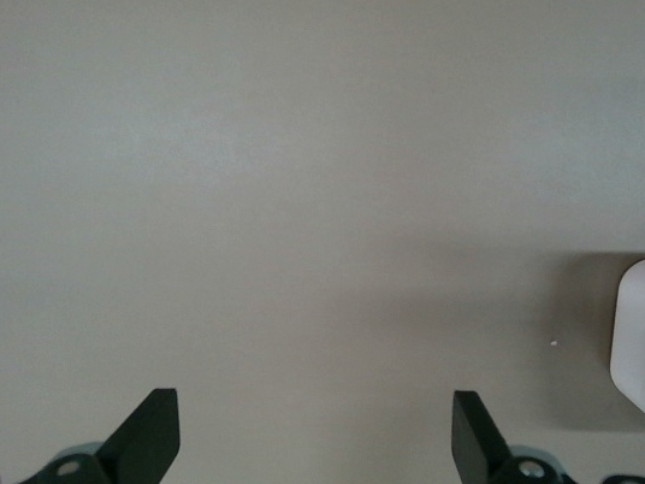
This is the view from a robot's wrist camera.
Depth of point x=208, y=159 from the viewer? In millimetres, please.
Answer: 615 mm or so.
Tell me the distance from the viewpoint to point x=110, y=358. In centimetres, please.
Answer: Its depth is about 65.2 cm.
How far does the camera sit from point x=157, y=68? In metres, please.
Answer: About 0.604 m.
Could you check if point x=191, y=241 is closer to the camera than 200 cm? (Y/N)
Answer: Y
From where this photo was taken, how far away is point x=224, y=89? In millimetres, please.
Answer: 604 mm or so.
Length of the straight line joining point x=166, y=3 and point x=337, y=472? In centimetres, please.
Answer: Approximately 67.0 cm.
